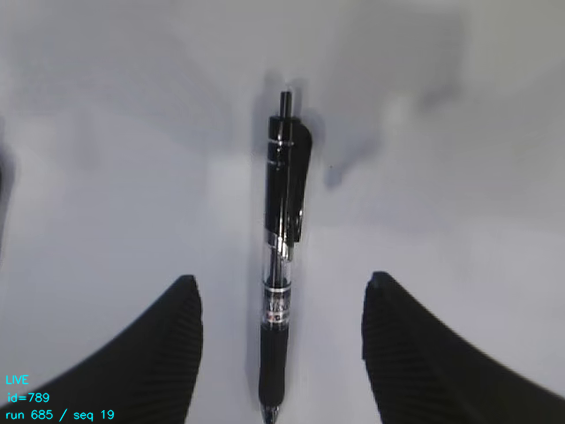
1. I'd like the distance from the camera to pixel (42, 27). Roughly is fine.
Judging by eye, pixel (42, 27) is 14 cm from the camera.
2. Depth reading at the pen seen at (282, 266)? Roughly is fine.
The z-distance from the camera to the pen seen at (282, 266) is 17 cm.
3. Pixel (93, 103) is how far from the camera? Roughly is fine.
Pixel (93, 103) has a depth from the camera of 15 cm.
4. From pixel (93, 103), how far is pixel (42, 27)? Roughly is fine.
Pixel (93, 103) and pixel (42, 27) are 3 cm apart.
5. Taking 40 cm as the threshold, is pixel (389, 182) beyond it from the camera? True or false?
False.
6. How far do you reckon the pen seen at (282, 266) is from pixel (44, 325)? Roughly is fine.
distance from the pen seen at (282, 266) to pixel (44, 325) is roughly 10 cm
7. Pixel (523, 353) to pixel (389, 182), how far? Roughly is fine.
The estimated distance from pixel (389, 182) to pixel (523, 353) is 11 cm.
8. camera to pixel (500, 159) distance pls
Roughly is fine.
The camera is separated from pixel (500, 159) by 17 cm.
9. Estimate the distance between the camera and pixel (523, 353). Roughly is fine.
The estimated depth of pixel (523, 353) from the camera is 20 cm.
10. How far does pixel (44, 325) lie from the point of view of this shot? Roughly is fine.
The distance between the lens and pixel (44, 325) is 18 cm.
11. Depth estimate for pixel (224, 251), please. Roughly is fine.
Relative to the camera, pixel (224, 251) sits at a depth of 17 cm.
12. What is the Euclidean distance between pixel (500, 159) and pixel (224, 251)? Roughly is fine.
The distance separating pixel (500, 159) and pixel (224, 251) is roughly 11 cm.
